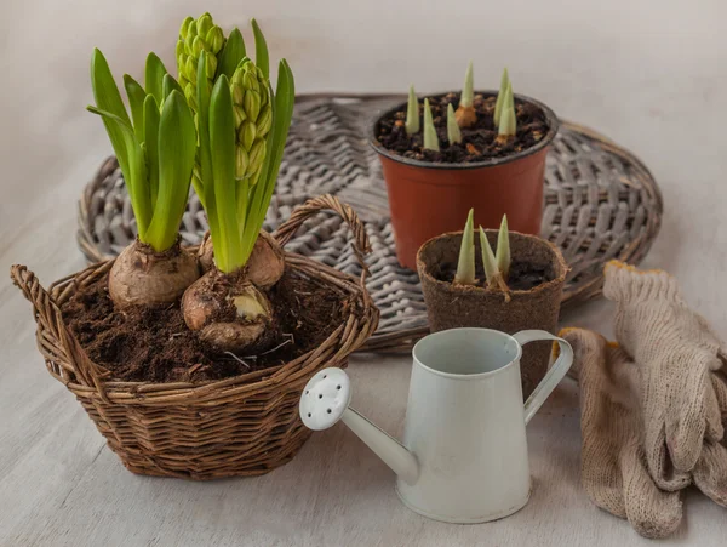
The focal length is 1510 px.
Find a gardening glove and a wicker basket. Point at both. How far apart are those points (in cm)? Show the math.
Gardening glove: pixel (618, 438), depth ~ 90.1 cm
Wicker basket: pixel (215, 406), depth ~ 83.8 cm
Difference in the image plane ~ 23.6 cm
Depth difference = 90.1 - 83.8 = 6.3 cm
Total distance = sqrt(difference in the image plane**2 + depth difference**2) = sqrt(23.6**2 + 6.3**2) = 24.4 cm
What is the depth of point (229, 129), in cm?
82.4
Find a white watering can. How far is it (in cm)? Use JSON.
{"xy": [452, 423], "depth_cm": 82.8}
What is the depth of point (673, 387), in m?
0.883
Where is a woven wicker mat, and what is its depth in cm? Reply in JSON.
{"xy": [349, 169], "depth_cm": 128.8}
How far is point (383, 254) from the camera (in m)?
1.143
